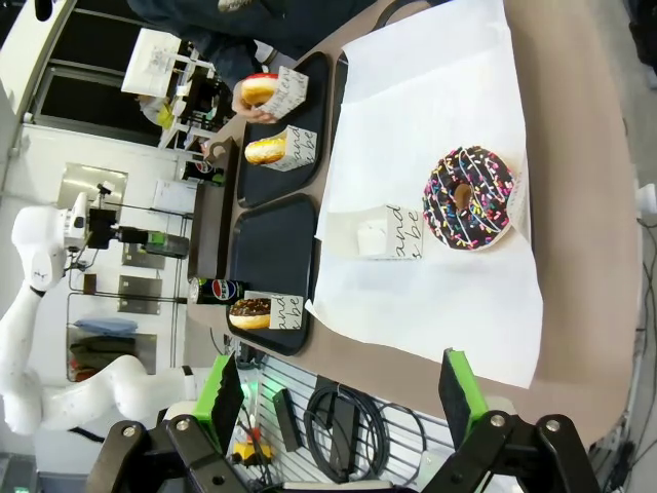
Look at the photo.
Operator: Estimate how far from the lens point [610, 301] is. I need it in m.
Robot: Roughly 0.226 m
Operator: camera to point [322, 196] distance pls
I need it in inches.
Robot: Roughly 21.5 in
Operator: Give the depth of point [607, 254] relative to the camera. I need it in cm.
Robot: Roughly 23.1 cm
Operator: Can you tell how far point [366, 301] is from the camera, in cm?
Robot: Roughly 43.8 cm
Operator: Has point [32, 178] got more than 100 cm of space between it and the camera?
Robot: Yep
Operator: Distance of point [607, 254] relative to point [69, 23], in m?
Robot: Roughly 4.476 m
